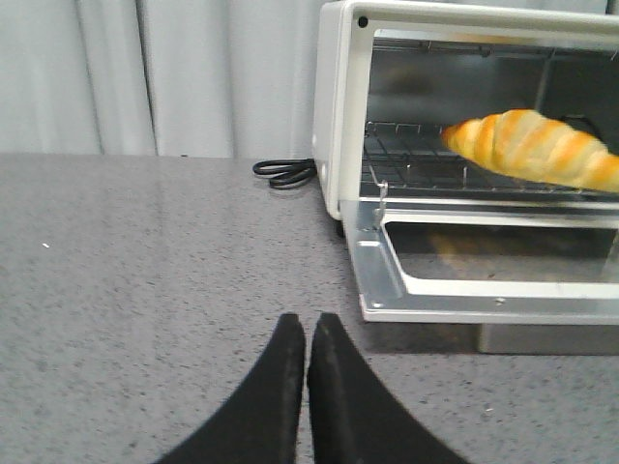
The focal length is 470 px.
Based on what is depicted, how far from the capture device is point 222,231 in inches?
17.50

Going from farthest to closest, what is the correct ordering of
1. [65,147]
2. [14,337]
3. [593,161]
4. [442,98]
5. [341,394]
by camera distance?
1. [65,147]
2. [442,98]
3. [593,161]
4. [14,337]
5. [341,394]

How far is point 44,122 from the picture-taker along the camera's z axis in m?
0.63

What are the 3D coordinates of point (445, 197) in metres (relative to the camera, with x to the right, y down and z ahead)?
(0.123, -0.012, 0.432)

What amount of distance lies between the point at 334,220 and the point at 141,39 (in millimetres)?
349

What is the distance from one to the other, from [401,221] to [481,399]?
0.16m

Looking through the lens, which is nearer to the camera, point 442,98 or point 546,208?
point 546,208

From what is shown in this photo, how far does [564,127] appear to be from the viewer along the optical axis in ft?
1.26

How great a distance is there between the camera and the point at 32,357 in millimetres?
278

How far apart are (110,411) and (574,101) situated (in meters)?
0.55

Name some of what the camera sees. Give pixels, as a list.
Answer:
- coiled black power cord (285,172)

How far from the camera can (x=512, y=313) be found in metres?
0.28

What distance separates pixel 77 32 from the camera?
23.21 inches

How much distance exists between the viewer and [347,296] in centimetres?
35.1

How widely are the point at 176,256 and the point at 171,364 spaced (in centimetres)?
13.5

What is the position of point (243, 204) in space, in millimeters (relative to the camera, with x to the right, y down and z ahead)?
(-72, -7, 510)

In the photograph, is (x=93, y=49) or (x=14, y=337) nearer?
(x=14, y=337)

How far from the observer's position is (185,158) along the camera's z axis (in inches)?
25.70
